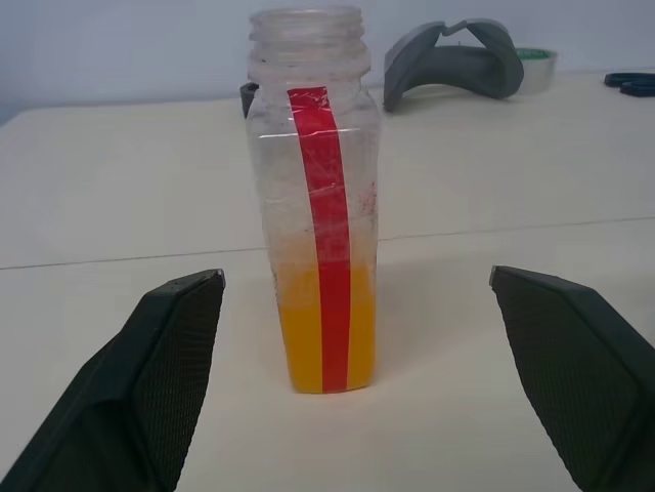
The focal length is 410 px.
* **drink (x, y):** <322, 328>
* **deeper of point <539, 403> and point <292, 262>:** point <292, 262>
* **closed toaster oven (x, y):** no closed toaster oven in this image
